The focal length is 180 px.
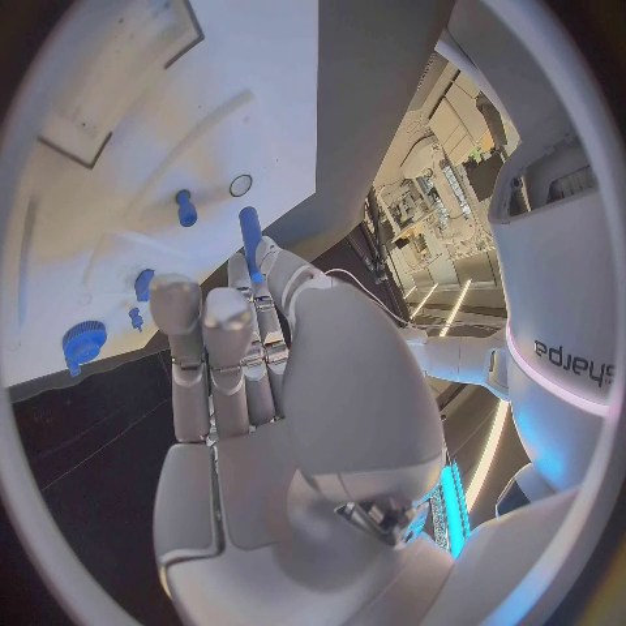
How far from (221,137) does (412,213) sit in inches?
144.36

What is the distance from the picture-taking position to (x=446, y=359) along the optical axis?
322mm

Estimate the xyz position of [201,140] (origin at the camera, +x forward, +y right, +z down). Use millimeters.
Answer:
(79, -67, -87)

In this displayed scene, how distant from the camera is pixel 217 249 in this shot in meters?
0.201

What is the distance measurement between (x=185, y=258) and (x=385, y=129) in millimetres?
294

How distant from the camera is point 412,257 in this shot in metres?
2.989

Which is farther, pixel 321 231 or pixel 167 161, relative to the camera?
pixel 321 231

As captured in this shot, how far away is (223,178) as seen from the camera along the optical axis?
0.118 m

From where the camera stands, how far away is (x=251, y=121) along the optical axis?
0.303 feet

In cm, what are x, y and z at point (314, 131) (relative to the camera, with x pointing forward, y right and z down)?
(13.5, 0.7, -14.0)

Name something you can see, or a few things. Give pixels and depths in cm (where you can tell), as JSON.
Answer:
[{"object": "standing blue peg", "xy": [187, 208], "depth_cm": 10.0}, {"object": "board", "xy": [129, 131]}]

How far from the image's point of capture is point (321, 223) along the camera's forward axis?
376 millimetres

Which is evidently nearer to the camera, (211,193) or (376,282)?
(211,193)

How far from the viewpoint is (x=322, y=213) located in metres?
0.332

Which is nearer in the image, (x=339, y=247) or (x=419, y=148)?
(x=339, y=247)

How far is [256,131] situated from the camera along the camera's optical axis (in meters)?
0.102

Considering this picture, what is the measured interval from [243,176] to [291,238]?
0.702 feet

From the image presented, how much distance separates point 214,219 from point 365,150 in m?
0.222
